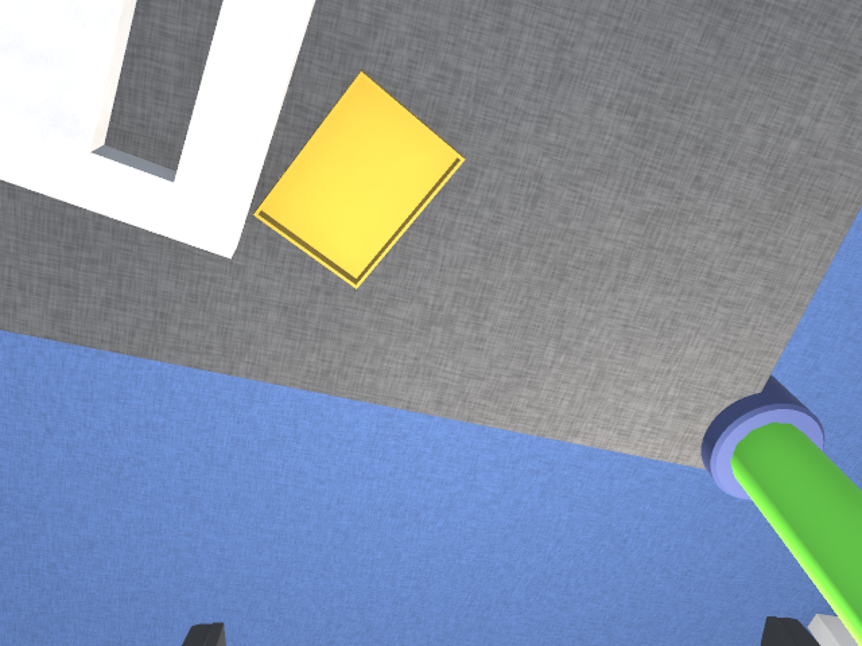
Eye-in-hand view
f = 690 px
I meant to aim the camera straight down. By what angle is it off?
25°

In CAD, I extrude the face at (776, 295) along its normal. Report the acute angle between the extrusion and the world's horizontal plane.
90°

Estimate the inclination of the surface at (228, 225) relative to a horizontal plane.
0°

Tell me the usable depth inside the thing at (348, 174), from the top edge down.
0.5 in

